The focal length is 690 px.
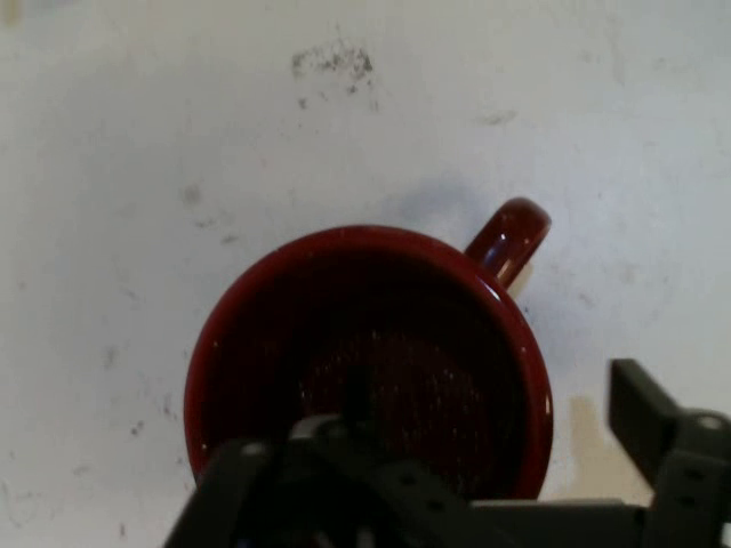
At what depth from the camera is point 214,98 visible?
0.982 ft

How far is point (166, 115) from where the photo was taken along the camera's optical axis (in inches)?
11.94

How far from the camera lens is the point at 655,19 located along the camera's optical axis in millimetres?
265

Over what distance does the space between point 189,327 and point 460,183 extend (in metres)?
0.126

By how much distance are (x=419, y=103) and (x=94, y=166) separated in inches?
5.75

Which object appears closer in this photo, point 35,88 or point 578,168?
point 578,168

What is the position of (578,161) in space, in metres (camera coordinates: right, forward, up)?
(0.081, 0.263, 0.043)

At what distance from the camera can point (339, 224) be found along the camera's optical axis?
11.04 inches

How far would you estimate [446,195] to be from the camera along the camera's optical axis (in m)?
0.273

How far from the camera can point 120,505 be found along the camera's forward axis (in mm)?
285

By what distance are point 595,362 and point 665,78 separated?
11.0cm

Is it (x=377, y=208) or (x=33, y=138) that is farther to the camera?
(x=33, y=138)

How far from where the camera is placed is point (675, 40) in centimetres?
26.2

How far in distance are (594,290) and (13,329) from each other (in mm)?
245

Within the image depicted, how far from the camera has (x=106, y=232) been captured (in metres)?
0.302

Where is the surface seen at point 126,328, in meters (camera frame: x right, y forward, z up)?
(-0.102, 0.295, -0.023)

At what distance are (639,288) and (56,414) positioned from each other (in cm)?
24.1

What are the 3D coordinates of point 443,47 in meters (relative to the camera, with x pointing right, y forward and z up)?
(0.031, 0.281, 0.092)

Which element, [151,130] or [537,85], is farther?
[151,130]

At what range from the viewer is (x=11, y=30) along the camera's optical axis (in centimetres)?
32.7

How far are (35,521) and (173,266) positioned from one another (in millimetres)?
121
